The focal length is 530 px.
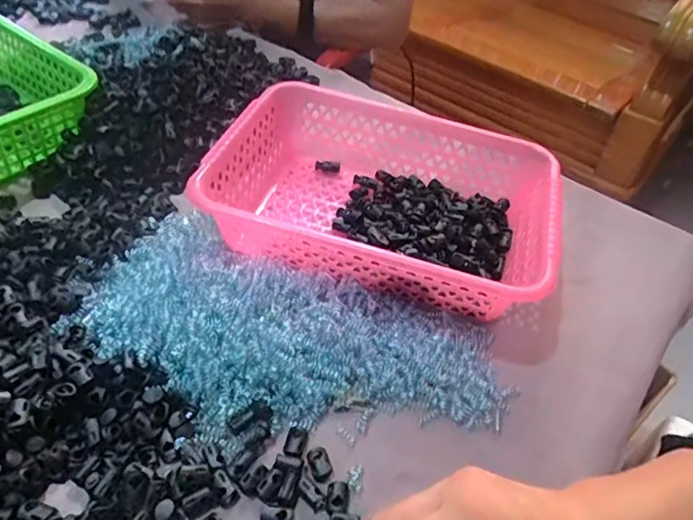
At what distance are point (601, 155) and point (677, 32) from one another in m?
0.379

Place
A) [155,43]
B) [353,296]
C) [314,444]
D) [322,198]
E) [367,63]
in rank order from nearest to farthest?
[314,444]
[353,296]
[322,198]
[155,43]
[367,63]

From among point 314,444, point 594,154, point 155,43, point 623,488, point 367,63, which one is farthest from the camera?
point 594,154

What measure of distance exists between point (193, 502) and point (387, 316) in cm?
20.5

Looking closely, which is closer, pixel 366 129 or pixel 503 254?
pixel 503 254

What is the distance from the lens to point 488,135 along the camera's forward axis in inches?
21.53

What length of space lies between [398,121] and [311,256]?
0.636 ft

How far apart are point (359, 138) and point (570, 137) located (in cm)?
93.9

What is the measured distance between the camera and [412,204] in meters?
0.539

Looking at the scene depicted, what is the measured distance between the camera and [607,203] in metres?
0.598

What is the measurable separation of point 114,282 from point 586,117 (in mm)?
1154

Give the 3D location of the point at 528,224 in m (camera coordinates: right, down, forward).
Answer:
(0.172, -0.034, 0.500)

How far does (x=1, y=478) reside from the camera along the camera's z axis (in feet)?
1.100

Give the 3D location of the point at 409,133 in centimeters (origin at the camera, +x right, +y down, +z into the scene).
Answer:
(6.8, -13.5, 56.4)

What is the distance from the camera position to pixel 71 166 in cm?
54.1

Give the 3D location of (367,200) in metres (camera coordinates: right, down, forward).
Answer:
(0.022, -0.061, 0.548)

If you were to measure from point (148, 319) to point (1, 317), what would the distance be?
0.362 feet

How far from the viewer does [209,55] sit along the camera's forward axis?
0.694 m

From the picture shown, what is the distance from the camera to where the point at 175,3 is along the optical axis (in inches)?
32.82

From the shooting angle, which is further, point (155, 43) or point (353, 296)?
point (155, 43)

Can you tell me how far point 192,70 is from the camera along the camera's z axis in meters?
0.650

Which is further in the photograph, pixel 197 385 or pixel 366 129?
pixel 366 129

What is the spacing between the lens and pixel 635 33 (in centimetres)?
161.4
